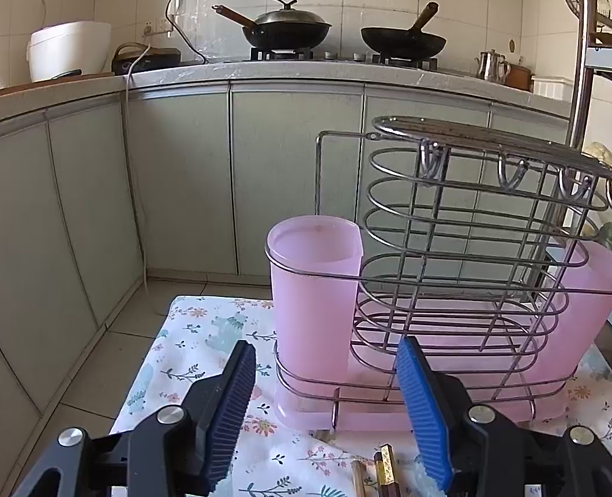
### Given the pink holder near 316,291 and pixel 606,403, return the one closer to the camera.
the pink holder near 316,291

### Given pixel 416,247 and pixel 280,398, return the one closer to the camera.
pixel 280,398

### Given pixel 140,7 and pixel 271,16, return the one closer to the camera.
pixel 271,16

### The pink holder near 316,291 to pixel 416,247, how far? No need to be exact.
about 1.03 m

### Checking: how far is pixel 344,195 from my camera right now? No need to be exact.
about 1.10 m

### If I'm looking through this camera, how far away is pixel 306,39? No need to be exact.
about 1.12 m

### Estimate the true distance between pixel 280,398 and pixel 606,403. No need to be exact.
about 0.34 m

